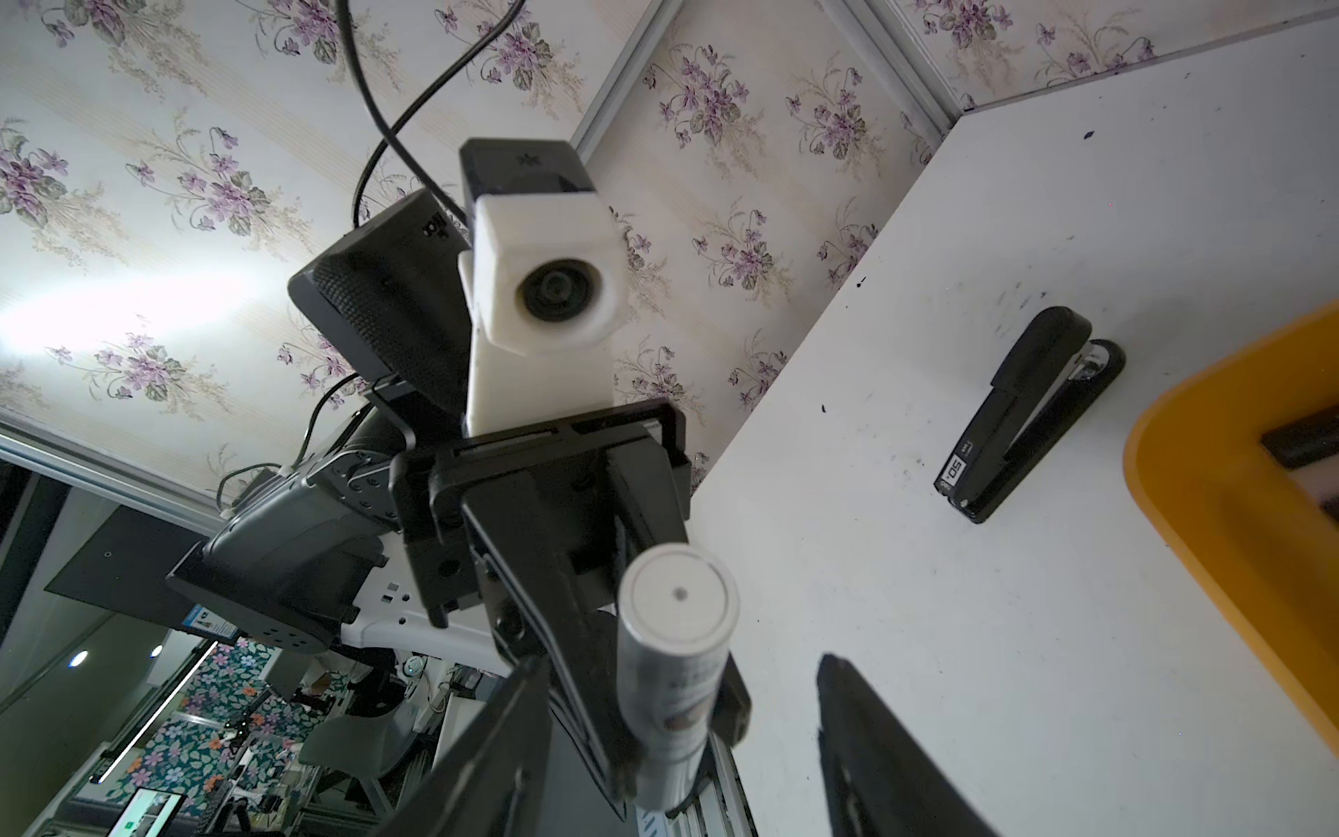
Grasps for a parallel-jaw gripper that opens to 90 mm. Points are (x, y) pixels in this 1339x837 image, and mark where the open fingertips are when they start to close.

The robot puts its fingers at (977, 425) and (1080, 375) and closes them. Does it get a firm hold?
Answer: No

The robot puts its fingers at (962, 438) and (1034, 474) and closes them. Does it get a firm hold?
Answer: Yes

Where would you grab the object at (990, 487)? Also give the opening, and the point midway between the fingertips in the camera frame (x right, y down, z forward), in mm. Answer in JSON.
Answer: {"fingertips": [[976, 400], [1071, 429]], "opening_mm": 73, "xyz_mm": [253, -1, 344]}

